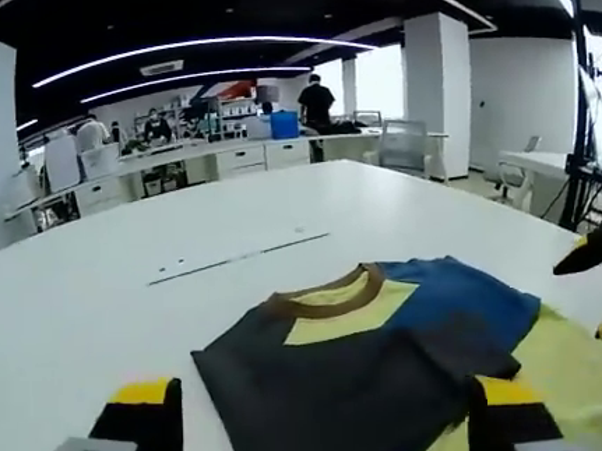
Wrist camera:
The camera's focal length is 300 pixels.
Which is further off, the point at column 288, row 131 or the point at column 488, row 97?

The point at column 488, row 97

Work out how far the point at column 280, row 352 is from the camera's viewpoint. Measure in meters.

About 0.24 m

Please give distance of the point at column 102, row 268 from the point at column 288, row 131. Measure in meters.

About 2.27 m

